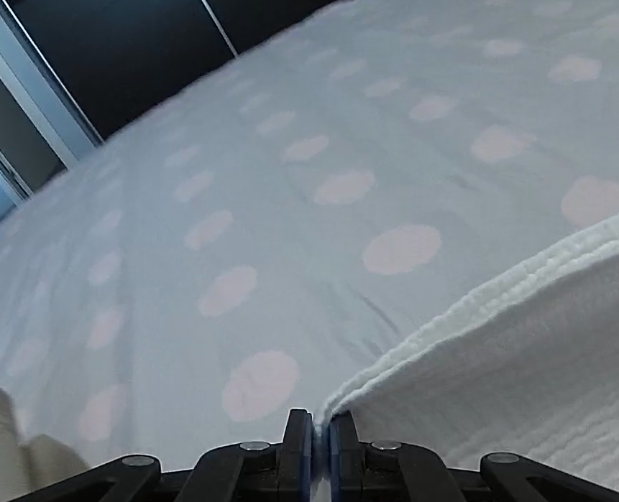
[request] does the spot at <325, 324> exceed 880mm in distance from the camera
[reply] No
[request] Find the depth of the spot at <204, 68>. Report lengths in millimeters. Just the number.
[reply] 1939
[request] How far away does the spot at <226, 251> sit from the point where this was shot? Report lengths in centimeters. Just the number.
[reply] 57.7
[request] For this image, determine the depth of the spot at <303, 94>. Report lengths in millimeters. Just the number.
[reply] 825
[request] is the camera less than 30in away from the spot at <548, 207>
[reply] Yes
